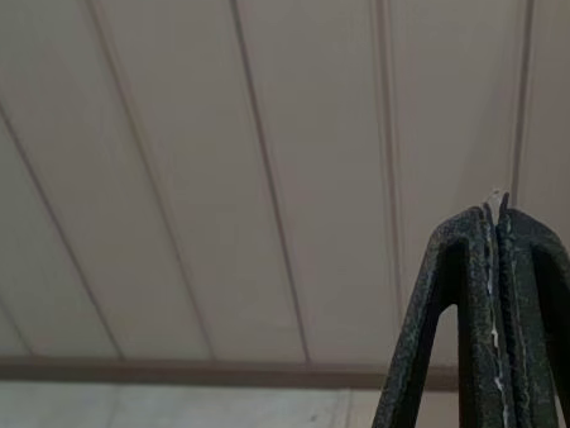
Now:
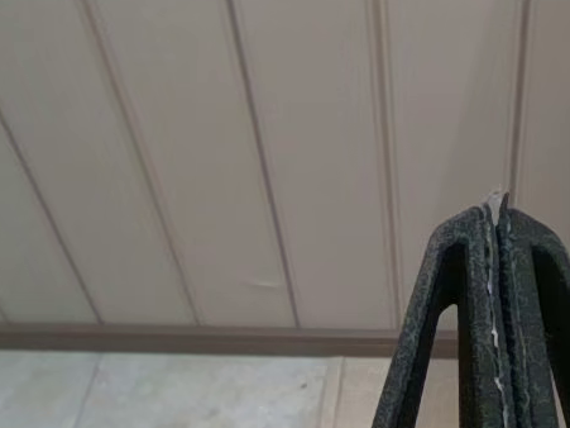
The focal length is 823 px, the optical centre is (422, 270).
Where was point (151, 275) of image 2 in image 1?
[169, 315]
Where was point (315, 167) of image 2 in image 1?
[326, 221]
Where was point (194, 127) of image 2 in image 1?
[213, 185]
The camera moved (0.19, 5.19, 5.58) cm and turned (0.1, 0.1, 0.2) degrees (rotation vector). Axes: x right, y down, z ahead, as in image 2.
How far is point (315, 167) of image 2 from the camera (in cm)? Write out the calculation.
Same point in image 1: (326, 221)
Lens distortion: small
Without the rotation = (326, 221) rotated by (-0.1, -0.1, -0.2) degrees = (324, 223)
Parallax in y = 223 - 167 = 56 px
Pixels from centre = 223 - 270 = -47 px
Depth = (focal length * move down - pixels from centre * move ahead) / parallax = (823 * 5.19 - (-47) * 5.58) / 56 = (4271.37 - (-262.26)) / 56 = 4533.63 / 56 = 81.0 cm
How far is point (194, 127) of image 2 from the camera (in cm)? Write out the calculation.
Same point in image 1: (213, 185)
Lens distortion: small
Without the rotation = (213, 185) rotated by (-0.1, -0.1, -0.2) degrees = (211, 187)
Parallax in y = 187 - 127 = 60 px
Pixels from centre = 187 - 270 = -83 px
Depth = (focal length * move down - pixels from centre * move ahead) / parallax = (823 * 5.19 - (-83) * 5.58) / 60 = (4271.37 - (-463.14)) / 60 = 4734.51 / 60 = 78.9 cm
